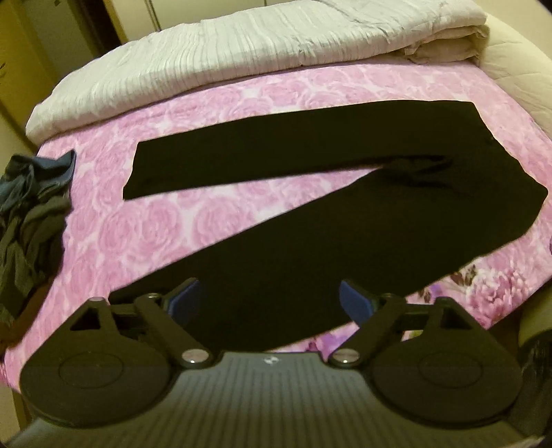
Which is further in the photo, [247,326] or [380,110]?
[380,110]

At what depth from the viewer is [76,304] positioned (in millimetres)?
410

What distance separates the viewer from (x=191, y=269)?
42.9 centimetres

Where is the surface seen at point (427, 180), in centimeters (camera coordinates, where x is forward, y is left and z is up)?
(46.2, -31.7, 10.5)

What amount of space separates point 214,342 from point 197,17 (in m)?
1.764

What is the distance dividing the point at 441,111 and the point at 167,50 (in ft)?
3.005

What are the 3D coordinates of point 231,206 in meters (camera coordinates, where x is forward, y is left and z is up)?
(0.484, 0.086, 0.045)

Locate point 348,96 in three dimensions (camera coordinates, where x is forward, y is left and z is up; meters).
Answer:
(0.614, -0.198, 0.367)

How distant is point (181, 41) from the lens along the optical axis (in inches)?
27.68

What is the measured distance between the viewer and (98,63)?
2.475 feet

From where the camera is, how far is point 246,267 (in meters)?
0.423

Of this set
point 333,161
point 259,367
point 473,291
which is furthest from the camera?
point 333,161

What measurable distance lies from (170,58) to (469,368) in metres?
0.946

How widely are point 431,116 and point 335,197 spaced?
412 mm

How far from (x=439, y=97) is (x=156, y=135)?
857 mm

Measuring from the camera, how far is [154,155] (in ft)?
1.873

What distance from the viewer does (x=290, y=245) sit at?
43.3cm

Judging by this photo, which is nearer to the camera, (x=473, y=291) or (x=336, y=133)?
(x=473, y=291)

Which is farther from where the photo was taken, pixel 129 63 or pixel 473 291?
pixel 129 63

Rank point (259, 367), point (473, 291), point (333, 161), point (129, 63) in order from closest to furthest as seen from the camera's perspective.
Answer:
1. point (259, 367)
2. point (473, 291)
3. point (333, 161)
4. point (129, 63)

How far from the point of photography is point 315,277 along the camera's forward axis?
1.322ft

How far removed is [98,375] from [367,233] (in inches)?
17.13

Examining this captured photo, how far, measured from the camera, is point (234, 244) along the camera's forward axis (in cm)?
44.3
